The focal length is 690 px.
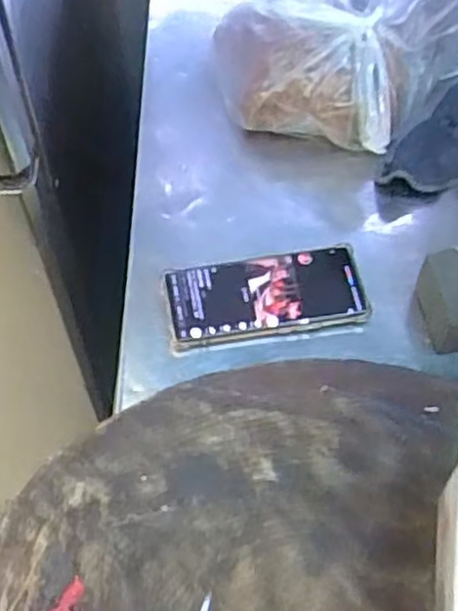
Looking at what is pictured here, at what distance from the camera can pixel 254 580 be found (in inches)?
14.86

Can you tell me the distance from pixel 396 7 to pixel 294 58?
10.9 cm

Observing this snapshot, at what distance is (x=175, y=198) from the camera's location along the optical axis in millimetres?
682

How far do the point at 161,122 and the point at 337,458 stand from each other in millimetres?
475

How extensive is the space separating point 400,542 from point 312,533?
51mm

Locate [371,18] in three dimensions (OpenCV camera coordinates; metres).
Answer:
(0.125, -0.250, 0.676)

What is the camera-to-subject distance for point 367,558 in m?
0.386

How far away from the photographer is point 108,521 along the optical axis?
1.306ft

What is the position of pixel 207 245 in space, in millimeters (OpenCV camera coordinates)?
(-20, -52, 642)

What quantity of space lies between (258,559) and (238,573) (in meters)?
0.015

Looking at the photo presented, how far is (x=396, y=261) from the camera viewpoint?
631 mm

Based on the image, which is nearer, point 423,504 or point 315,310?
point 423,504

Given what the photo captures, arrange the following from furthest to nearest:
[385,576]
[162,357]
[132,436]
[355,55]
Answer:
[355,55], [162,357], [132,436], [385,576]

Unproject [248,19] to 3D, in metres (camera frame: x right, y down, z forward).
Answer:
(0.017, -0.275, 0.737)

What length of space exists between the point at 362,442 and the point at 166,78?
0.528m

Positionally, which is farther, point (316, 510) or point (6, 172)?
point (6, 172)

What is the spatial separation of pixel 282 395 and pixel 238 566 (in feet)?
0.382

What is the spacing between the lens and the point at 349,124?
689mm

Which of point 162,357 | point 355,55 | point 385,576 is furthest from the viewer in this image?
point 355,55

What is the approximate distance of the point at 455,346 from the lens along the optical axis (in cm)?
56.6

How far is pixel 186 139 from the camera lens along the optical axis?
0.727m

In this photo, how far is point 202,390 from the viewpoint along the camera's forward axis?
1.482ft

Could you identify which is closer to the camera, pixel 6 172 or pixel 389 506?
pixel 389 506
